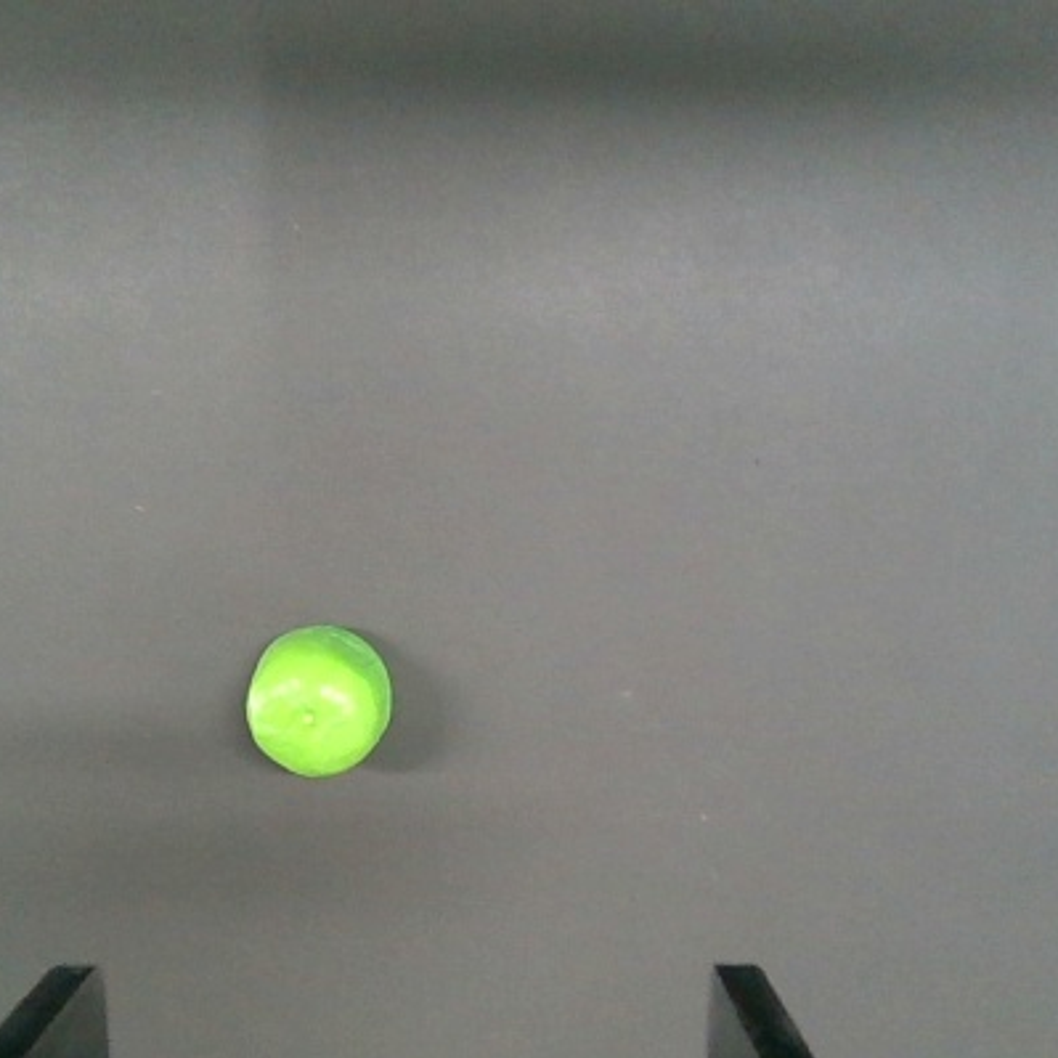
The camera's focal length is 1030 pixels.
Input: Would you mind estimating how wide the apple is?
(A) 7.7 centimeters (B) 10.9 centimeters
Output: A
